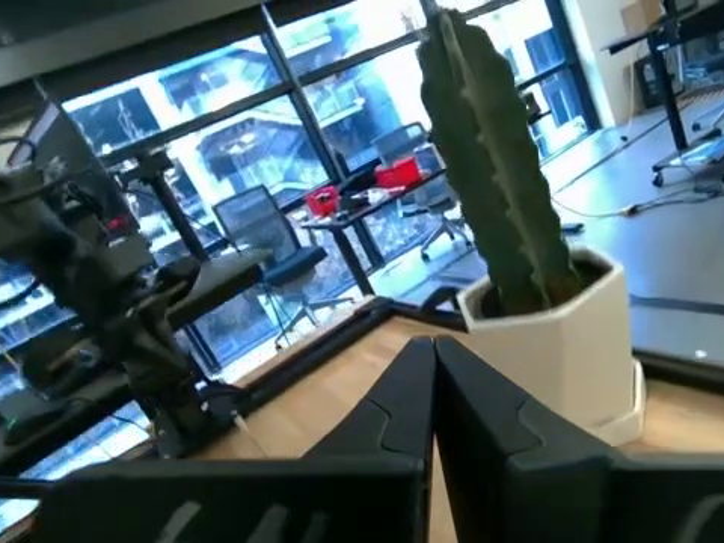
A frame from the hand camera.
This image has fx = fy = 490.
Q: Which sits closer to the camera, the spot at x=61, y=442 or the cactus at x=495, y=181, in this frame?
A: cactus at x=495, y=181
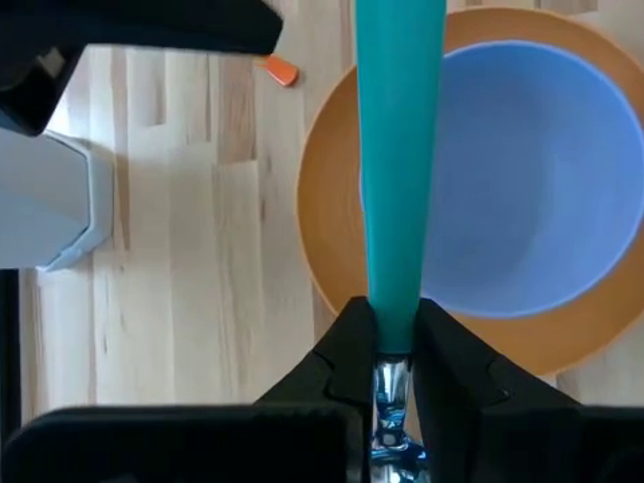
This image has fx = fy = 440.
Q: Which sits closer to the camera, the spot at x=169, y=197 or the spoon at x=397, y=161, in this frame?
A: spoon at x=397, y=161
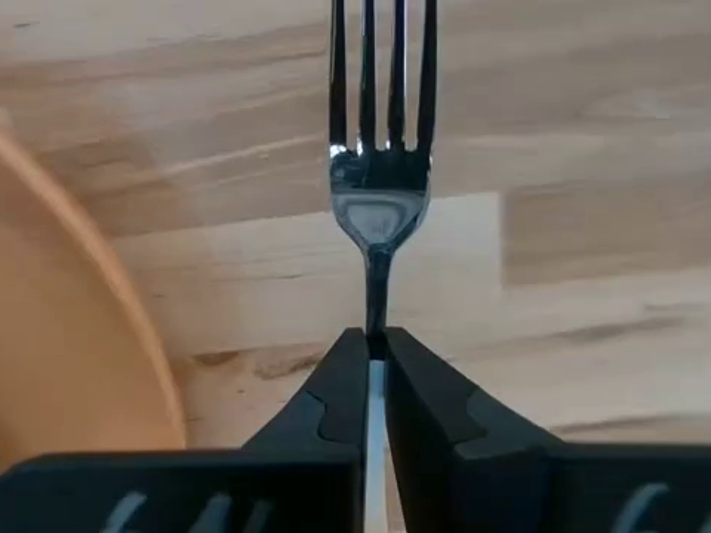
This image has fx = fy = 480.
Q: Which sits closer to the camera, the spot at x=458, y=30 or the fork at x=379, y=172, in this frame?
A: fork at x=379, y=172
